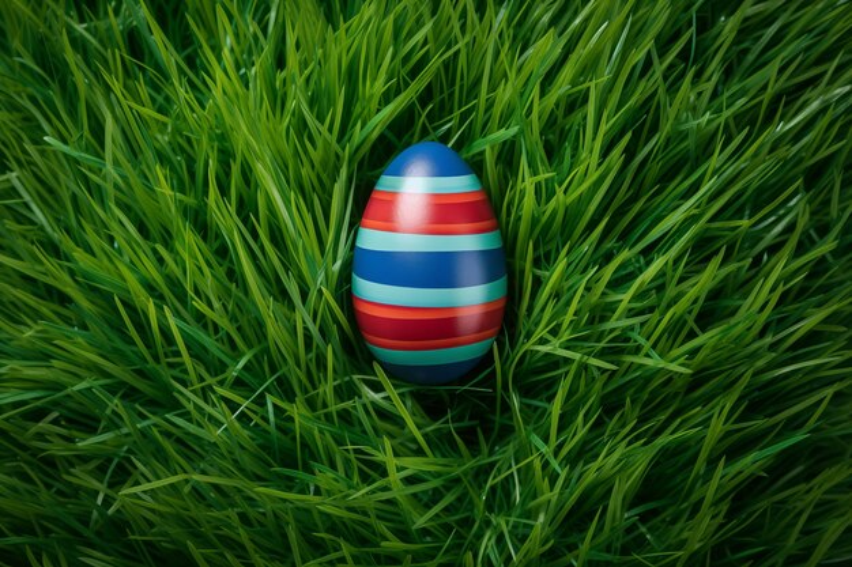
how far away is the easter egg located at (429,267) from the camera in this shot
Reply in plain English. In camera coordinates, the easter egg located at (429,267) has a depth of 0.31 m.
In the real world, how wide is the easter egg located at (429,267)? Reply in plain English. In reality, the easter egg located at (429,267) is 0.04 m wide.
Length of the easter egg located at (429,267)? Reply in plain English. The true length of the easter egg located at (429,267), not its pixel size, is 0.06 m.
